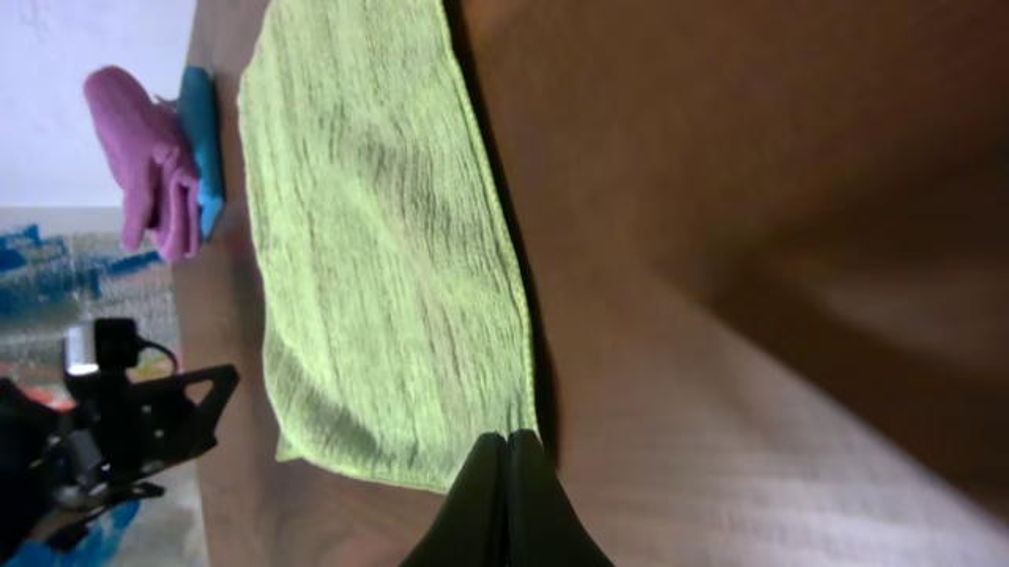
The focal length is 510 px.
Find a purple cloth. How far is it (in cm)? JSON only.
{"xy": [148, 156], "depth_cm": 47.0}
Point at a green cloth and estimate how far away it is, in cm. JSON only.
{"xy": [398, 345], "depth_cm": 22.4}
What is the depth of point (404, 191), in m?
0.204
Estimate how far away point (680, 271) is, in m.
0.117
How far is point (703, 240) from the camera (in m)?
0.112
